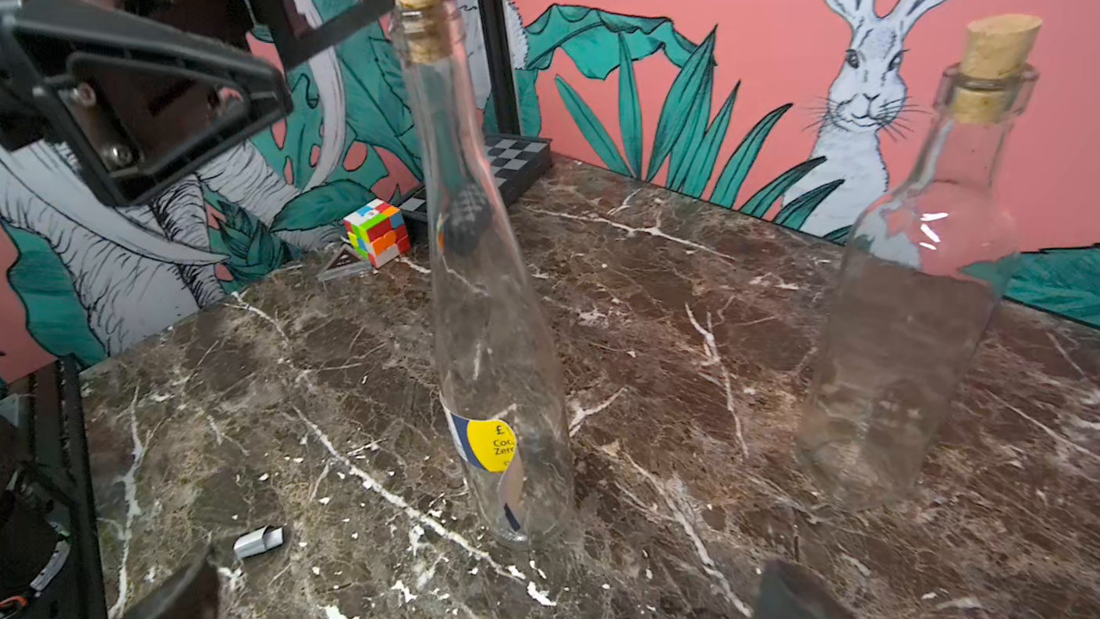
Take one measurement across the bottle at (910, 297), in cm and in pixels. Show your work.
True size ≈ 26.7 cm
Edge pixels: (821, 488), (1040, 20)
Apparent size = √((1040 - 821)² + (488 - 20)²) = 517 px
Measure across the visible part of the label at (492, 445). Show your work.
True size ≈ 3.4 cm
Edge pixels: (453, 439), (515, 449)
Apparent size = √((515 - 453)² + (449 - 439)²) = 63 px
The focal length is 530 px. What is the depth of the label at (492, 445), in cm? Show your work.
Distance from the camera = focal length × true size / apparent size = 530 × 3.4 / 63 = 28.6 cm
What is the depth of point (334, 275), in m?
0.686
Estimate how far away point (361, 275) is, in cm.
67.4
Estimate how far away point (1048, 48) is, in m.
0.400
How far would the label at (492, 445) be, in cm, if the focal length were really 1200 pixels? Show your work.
Distance from the camera = focal length × true size / apparent size = 1200 × 3.4 / 63 = 64.8 cm
